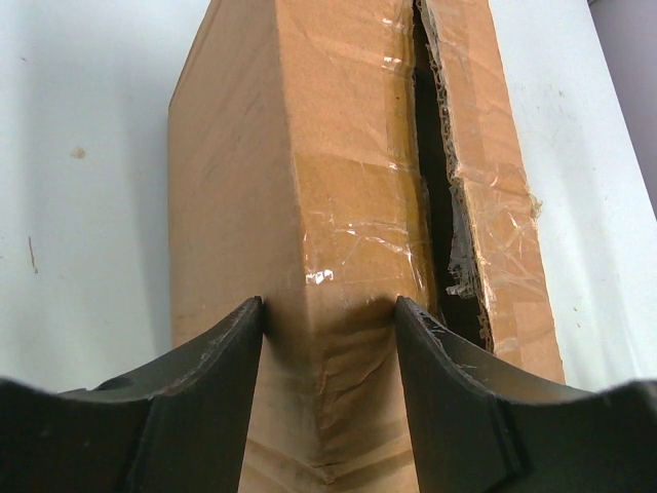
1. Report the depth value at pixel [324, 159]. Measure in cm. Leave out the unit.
14
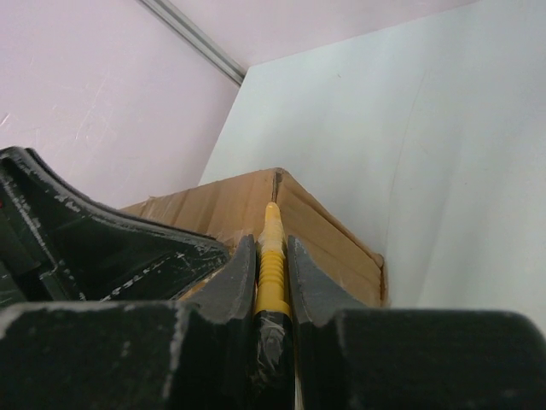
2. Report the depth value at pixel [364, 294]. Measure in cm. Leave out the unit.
30
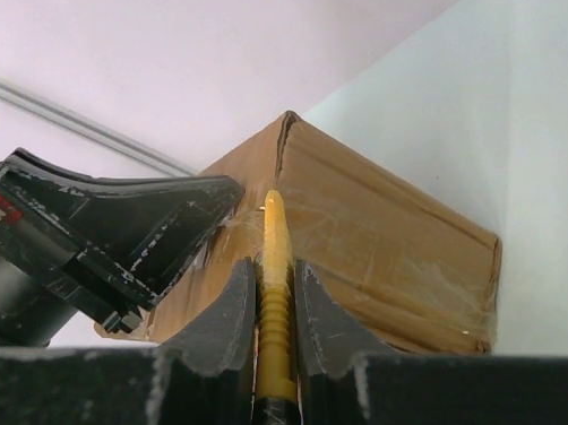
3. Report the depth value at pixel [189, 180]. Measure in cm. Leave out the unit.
26
